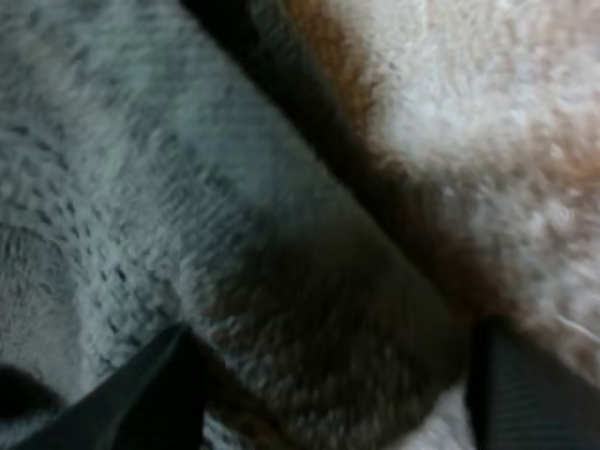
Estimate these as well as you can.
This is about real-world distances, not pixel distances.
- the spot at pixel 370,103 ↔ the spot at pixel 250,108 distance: 2.6 centimetres
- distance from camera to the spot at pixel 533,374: 9.7 centimetres
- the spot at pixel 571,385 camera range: 9.1 centimetres
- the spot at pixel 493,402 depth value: 11.1 centimetres
